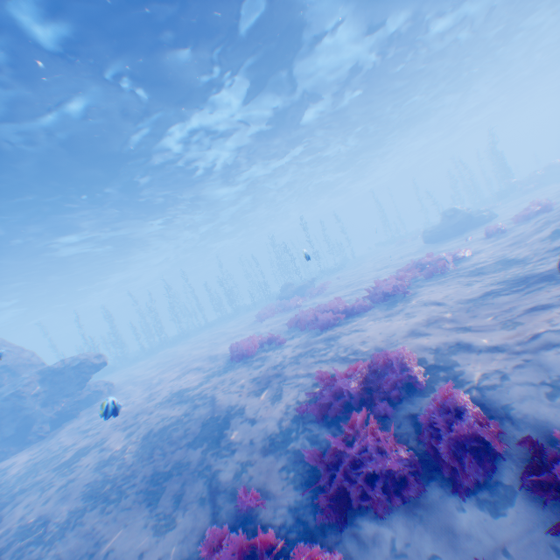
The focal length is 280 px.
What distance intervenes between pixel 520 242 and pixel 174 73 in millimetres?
15836

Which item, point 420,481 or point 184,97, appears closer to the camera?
point 420,481

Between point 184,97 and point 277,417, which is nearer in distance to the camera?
point 277,417

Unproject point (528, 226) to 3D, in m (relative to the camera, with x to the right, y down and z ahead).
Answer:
(10.86, -2.35, 12.22)

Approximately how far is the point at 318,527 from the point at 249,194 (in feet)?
108

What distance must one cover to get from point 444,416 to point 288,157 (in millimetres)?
27159

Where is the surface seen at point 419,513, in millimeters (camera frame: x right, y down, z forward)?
(1830, 3058, 3672)

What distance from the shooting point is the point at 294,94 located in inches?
699

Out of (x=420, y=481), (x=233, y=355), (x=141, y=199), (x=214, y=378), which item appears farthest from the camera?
(x=141, y=199)

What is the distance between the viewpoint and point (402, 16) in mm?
14953

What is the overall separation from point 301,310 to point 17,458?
13.3 meters

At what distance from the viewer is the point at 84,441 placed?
395 inches

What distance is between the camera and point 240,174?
26.5m

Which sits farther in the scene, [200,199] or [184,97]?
[200,199]

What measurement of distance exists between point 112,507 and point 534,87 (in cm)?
6264

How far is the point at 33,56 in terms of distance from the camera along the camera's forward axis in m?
9.42

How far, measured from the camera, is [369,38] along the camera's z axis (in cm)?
1553

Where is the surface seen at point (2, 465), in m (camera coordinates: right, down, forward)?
(-11.44, 7.62, 11.53)

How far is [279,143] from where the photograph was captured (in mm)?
23484

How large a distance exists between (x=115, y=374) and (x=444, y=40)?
1497 inches

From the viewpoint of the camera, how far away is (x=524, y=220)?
48.5ft

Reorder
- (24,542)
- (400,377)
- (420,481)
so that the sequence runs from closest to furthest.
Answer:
1. (420,481)
2. (400,377)
3. (24,542)

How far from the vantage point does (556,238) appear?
8508 mm
